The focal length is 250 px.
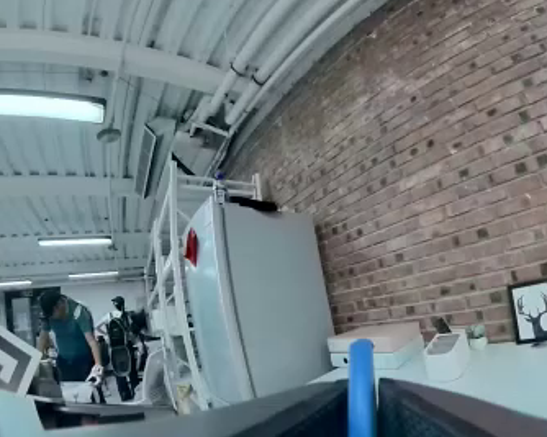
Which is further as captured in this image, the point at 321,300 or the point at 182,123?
the point at 182,123

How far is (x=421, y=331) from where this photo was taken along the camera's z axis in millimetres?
811

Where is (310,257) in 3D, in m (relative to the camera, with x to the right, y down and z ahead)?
(0.184, 0.201, 1.265)

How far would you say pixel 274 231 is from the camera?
1205mm

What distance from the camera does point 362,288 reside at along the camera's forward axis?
1109mm

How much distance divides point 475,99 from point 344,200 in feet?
2.548

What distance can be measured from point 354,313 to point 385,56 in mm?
1367

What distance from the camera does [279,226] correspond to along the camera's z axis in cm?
123.1

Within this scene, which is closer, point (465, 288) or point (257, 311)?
point (465, 288)

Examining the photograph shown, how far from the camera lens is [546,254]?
1.482ft

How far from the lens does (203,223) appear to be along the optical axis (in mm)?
1135

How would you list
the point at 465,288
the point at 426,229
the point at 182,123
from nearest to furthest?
the point at 465,288, the point at 426,229, the point at 182,123

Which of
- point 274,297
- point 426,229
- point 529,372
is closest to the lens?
point 529,372

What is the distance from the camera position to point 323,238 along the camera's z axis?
1.390 meters

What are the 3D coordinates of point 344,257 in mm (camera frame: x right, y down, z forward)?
(360, 201, 1232)

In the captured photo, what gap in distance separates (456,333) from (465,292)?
0.694 feet

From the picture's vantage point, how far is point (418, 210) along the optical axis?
88.9cm

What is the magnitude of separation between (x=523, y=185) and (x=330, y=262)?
3.285ft

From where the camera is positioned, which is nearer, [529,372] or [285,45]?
[529,372]

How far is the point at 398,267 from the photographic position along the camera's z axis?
3.097 feet

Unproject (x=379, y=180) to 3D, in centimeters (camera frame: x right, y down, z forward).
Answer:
(47.8, -18.9, 108.4)

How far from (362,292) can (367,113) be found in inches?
36.14

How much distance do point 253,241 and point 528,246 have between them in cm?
107.9
